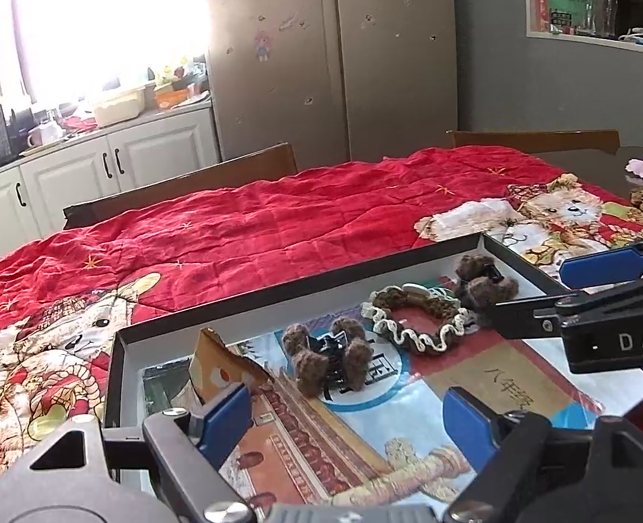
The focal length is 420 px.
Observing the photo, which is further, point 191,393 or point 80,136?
point 80,136

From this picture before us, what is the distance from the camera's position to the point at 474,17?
52.75 inches

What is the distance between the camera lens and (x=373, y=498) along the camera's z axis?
0.192 meters

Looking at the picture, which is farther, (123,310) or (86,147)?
(86,147)

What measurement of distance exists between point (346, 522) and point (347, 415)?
198 millimetres

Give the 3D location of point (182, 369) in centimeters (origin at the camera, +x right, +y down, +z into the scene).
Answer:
(-10.2, 7.7, 29.0)

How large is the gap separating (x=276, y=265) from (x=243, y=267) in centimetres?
3.5

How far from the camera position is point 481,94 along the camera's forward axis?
4.767 feet

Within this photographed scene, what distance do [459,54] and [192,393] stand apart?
5.450 feet

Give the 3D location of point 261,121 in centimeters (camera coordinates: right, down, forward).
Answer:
(-20.8, -47.6, 137.3)

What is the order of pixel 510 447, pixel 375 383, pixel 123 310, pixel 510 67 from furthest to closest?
pixel 510 67
pixel 123 310
pixel 375 383
pixel 510 447

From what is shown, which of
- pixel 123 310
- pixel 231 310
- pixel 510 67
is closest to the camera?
pixel 231 310

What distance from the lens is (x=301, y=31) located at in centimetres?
126.7

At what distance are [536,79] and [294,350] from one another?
52.09 inches

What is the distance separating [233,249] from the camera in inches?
18.30

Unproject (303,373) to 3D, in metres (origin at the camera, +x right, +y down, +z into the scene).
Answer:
(-0.011, 0.067, 0.247)

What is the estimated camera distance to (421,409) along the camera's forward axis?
0.241 m

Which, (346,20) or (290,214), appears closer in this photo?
(290,214)

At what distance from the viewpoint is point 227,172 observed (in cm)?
79.2

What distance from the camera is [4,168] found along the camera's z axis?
1432mm

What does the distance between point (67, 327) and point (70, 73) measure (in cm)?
203.5

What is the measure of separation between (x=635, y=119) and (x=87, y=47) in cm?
232.2

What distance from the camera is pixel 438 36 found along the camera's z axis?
1389mm
